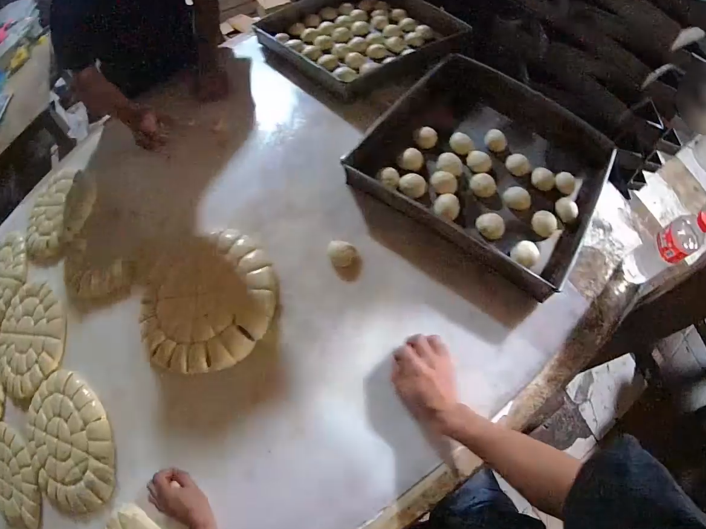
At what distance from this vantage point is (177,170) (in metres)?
0.728

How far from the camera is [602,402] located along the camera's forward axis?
4.099 ft

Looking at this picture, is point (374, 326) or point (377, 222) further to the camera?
point (377, 222)

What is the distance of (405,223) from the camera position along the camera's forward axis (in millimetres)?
598

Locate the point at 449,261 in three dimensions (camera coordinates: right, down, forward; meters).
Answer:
(0.152, -0.006, 0.576)

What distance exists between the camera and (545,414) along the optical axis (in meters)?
1.256

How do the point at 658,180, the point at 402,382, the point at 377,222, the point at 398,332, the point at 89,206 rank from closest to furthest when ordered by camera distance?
the point at 402,382 < the point at 398,332 < the point at 377,222 < the point at 89,206 < the point at 658,180

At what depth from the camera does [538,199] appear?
0.636 metres

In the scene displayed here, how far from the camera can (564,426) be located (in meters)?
1.227

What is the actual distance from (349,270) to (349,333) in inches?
4.15

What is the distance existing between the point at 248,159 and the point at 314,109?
191 millimetres

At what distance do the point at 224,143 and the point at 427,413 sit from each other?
667mm

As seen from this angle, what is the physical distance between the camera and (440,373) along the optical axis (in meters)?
0.478

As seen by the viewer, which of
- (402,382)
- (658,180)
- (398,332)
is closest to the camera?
(402,382)

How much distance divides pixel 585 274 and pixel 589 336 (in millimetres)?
117

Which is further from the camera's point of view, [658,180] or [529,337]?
[658,180]

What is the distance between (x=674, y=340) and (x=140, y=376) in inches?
79.37

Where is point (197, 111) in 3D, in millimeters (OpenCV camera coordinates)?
(-370, -373, 780)

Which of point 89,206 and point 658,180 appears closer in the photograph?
point 89,206

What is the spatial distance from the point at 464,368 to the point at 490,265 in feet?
0.548

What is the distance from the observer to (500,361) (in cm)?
52.2

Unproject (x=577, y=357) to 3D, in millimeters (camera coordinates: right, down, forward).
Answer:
(372, 146, 521)

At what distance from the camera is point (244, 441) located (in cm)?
51.8
